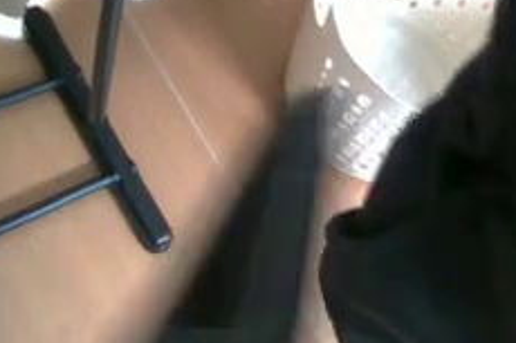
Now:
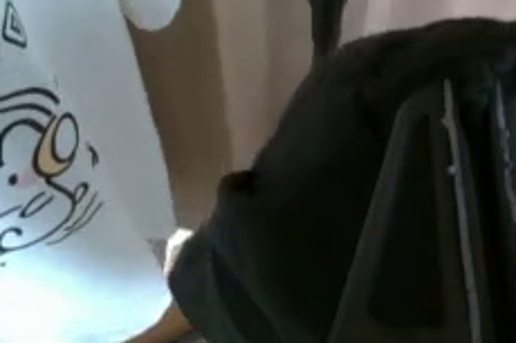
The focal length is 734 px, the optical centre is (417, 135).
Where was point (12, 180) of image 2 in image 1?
out of view
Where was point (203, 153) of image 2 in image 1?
out of view
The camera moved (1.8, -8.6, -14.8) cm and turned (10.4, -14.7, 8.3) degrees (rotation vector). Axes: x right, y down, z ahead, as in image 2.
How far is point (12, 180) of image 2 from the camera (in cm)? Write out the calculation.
In image 1: out of view, so can't triangulate
Depth ≈ 54.7 cm
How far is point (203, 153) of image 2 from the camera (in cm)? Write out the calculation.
In image 1: out of view, so can't triangulate
Depth ≈ 104.6 cm
